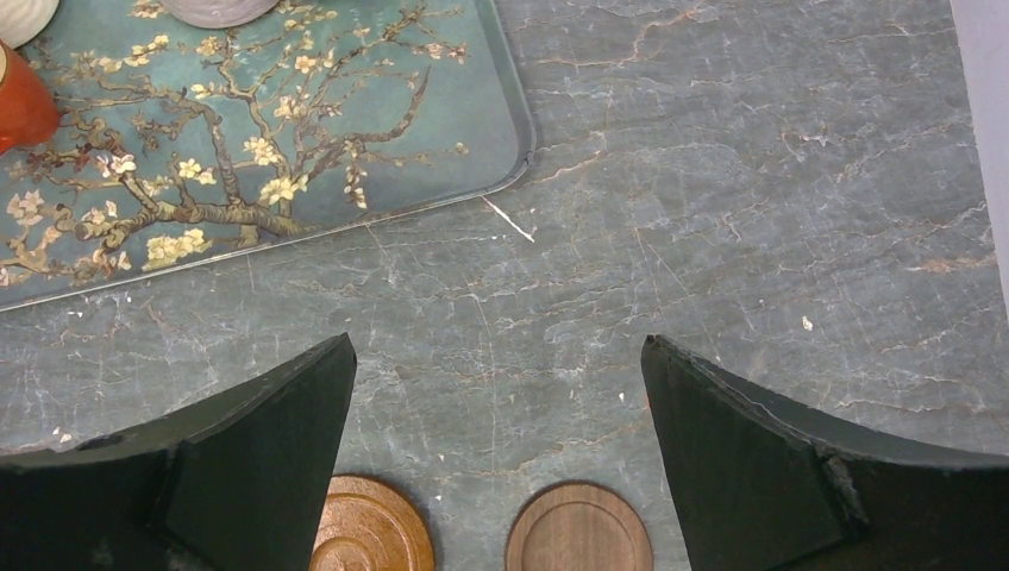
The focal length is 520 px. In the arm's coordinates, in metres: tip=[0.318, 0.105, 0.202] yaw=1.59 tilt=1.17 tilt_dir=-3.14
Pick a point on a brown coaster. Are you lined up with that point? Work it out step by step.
Brown coaster: pixel (580, 532)
Where the gripper would land if lowered straight down: (487, 396)
Gap right in the image ≈ 0.057 m
Gap up in the image ≈ -0.081 m
Image right, in the arm's axes = (cos(yaw), sin(yaw)) = (cos(1.59), sin(1.59)) = (-0.019, 1.000)
Image up, in the arm's axes = (-sin(yaw), cos(yaw)) = (-1.000, -0.019)
Move = gap right × image right + gap up × image up = 0.057 × (-0.019, 1.000) + (-0.081) × (-1.000, -0.019) = (0.080, 0.059) m
New position = tip + move = (0.318, 0.105) + (0.080, 0.059) = (0.398, 0.164) m
Length of the move = √(0.080² + 0.059²) = 0.099 m
Lined up (within 0.02 m)? 0.099 ≥ 0.02, so no
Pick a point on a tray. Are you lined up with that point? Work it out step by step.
Tray: pixel (268, 133)
Where the gripper would land if lowered straight down: (487, 396)
Gap right in the image ≈ -0.160 m
Gap up in the image ≈ 0.183 m
Image right, in the arm's axes = (cos(yaw), sin(yaw)) = (cos(1.59), sin(1.59)) = (-0.019, 1.000)
Image up, in the arm's axes = (-sin(yaw), cos(yaw)) = (-1.000, -0.019)
Move = gap right × image right + gap up × image up = -0.160 × (-0.019, 1.000) + 0.183 × (-1.000, -0.019) = (-0.180, -0.163) m
New position = tip + move = (0.318, 0.105) + (-0.180, -0.163) = (0.138, -0.058) m
Length of the move = √((-0.180)² + (-0.163)²) = 0.243 m
Lined up (within 0.02 m)? 0.243 ≥ 0.02, so no
